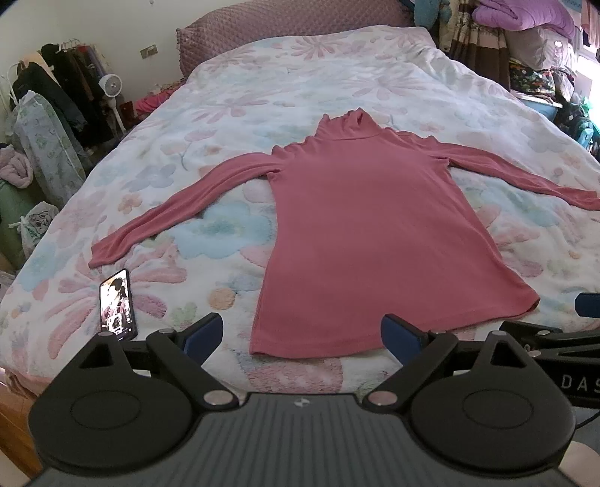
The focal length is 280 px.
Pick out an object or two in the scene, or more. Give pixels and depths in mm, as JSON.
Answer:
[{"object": "fan", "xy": [110, 84], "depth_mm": 1700}, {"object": "phone", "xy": [117, 305], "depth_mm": 393}, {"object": "floral blanket", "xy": [262, 104], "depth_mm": 935}]

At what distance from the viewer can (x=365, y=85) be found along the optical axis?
0.928 m

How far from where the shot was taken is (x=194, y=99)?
124.5 centimetres

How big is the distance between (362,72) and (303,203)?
99.7cm

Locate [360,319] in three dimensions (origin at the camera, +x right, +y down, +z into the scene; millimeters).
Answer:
(71, 83, 316)

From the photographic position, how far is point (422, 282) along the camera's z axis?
332mm

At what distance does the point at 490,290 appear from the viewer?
1.002 feet

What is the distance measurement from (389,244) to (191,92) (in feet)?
5.140

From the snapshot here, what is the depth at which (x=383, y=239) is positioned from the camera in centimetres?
38.1

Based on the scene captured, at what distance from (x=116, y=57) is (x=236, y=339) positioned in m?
2.996

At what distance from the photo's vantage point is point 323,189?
0.496m

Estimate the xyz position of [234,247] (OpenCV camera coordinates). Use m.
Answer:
(-0.101, -0.002, 0.425)

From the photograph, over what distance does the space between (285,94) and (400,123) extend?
0.500 m

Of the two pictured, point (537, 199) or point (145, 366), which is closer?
point (145, 366)

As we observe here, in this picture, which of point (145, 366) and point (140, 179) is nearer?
point (145, 366)

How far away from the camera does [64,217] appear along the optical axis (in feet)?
2.114

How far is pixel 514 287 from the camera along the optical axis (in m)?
0.295

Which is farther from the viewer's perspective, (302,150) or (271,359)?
(302,150)
